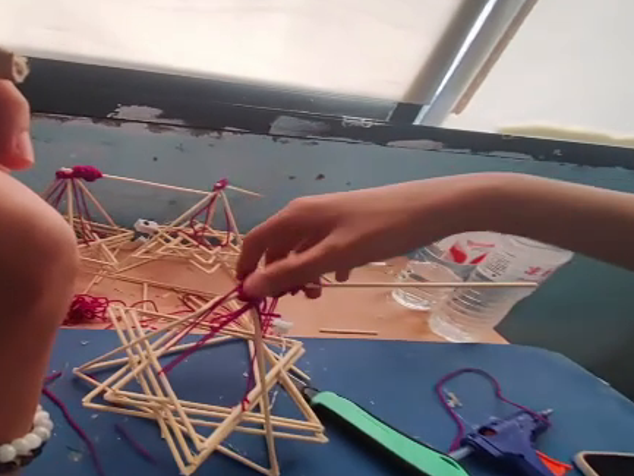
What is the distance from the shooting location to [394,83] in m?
0.710

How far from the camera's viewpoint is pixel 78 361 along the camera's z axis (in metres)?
0.382

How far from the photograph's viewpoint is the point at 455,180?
0.275 metres

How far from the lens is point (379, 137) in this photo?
763mm

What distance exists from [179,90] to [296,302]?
0.390 metres

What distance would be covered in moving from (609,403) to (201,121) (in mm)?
643

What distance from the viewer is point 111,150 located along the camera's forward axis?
0.603 meters

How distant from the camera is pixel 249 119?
0.654 metres

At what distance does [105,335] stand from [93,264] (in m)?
0.151

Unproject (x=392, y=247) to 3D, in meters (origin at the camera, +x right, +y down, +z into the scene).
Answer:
(0.037, 0.008, 0.273)

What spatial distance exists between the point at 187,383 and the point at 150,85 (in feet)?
1.633

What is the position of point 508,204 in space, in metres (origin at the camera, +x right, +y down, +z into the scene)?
(0.086, -0.019, 0.268)

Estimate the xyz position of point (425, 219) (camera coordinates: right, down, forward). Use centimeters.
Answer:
(5.1, -1.1, 27.1)

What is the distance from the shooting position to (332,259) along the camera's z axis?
0.885 feet

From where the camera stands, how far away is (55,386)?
34.8 cm

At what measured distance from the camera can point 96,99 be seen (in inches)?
21.71
